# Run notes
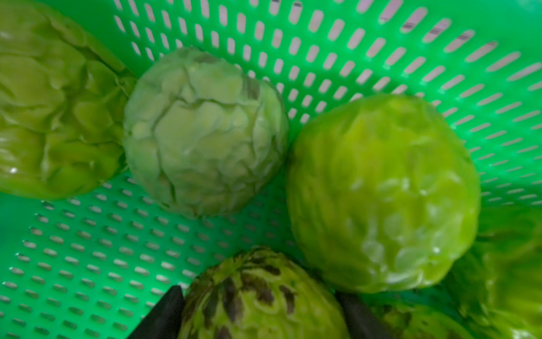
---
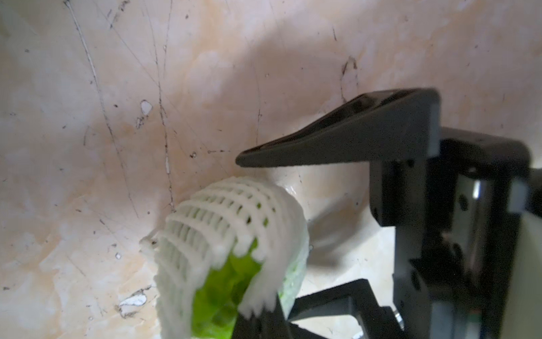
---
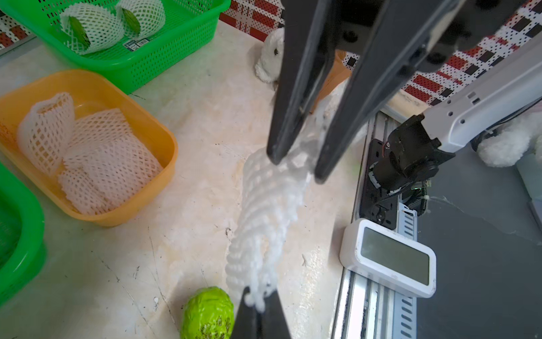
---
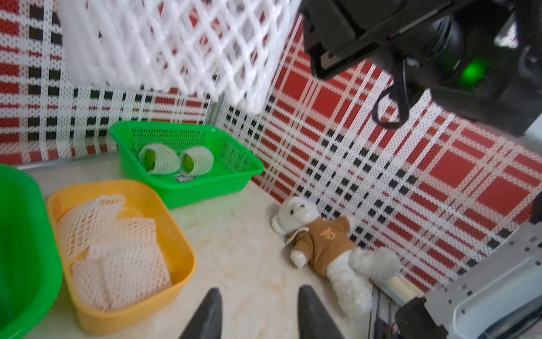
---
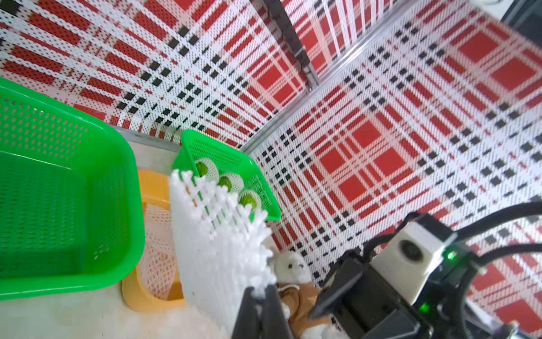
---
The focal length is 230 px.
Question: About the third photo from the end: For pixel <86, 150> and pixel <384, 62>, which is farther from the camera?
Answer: Pixel <86, 150>.

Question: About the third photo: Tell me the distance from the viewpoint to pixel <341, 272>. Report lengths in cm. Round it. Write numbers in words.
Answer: Thirty-eight centimetres.

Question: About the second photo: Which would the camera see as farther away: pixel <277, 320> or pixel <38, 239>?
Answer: Pixel <38, 239>.

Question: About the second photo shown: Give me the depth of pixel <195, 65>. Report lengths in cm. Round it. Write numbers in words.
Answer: Thirteen centimetres.

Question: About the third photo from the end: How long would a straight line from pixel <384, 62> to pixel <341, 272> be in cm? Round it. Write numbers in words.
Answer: Thirty-seven centimetres.

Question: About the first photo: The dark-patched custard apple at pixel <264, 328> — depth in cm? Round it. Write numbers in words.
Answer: Six centimetres.

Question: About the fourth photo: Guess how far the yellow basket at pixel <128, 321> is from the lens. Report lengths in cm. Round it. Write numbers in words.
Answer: Twenty-eight centimetres.

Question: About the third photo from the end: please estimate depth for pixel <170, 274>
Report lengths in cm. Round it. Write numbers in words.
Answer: Thirty-one centimetres.

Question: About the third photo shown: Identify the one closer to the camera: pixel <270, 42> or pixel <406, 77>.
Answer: Pixel <406, 77>.

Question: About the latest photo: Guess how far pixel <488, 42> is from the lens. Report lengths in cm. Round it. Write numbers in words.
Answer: Sixty-nine centimetres.

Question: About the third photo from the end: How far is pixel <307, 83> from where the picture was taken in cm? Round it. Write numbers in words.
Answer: Nine centimetres.

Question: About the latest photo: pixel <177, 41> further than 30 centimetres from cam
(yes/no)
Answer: Yes.

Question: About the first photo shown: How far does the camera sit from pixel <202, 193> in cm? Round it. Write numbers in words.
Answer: Seven centimetres.

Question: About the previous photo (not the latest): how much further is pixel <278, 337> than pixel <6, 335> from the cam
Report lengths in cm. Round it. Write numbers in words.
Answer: Twenty-one centimetres.

